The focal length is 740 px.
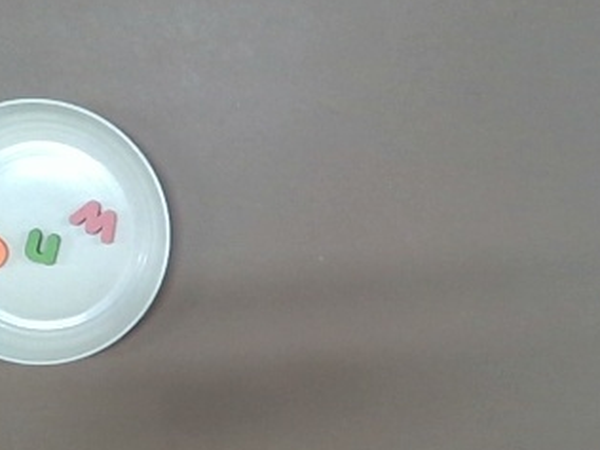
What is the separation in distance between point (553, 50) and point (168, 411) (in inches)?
15.72

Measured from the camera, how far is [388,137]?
56.8 cm

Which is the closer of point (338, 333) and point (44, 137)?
point (44, 137)

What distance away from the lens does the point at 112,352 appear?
0.557 m

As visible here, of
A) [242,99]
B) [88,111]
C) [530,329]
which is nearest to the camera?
[88,111]

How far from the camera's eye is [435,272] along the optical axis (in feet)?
1.903

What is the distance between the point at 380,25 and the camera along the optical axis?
559 mm

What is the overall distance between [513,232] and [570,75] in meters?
0.123

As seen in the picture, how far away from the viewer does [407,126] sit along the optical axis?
568 millimetres

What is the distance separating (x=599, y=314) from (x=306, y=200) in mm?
243

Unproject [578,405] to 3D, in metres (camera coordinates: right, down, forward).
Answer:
(0.216, 0.142, 0.600)

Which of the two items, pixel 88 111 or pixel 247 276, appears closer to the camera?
pixel 88 111

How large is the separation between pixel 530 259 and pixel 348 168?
0.515 ft

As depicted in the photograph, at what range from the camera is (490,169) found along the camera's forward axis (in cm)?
57.8

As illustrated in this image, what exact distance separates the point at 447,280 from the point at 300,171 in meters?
0.140

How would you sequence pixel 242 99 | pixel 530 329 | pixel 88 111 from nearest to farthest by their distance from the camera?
pixel 88 111 → pixel 242 99 → pixel 530 329

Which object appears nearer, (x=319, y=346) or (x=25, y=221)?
(x=25, y=221)

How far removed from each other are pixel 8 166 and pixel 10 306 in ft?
0.354

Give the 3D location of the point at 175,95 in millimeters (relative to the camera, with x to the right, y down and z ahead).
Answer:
(-94, -97, 547)

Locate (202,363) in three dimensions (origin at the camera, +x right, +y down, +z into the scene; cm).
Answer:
(-7.7, 10.8, 56.6)

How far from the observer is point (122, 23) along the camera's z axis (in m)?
0.538

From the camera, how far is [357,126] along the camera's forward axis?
564 mm

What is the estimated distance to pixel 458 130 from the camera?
57.3 centimetres
